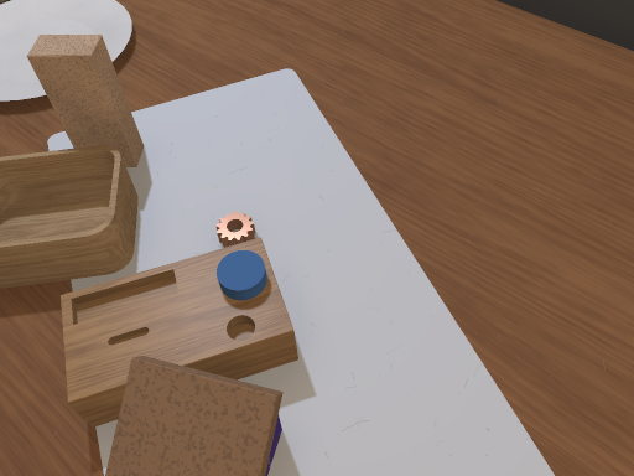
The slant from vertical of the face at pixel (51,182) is 0 degrees.
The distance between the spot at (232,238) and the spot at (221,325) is 11.8 cm.
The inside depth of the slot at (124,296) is 1.1 cm.
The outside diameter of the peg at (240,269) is 3.9 cm.
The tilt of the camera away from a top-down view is 38 degrees.
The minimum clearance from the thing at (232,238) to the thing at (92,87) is 13.5 cm.
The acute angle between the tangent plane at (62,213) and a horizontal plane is 0 degrees.
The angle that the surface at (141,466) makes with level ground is 33 degrees.
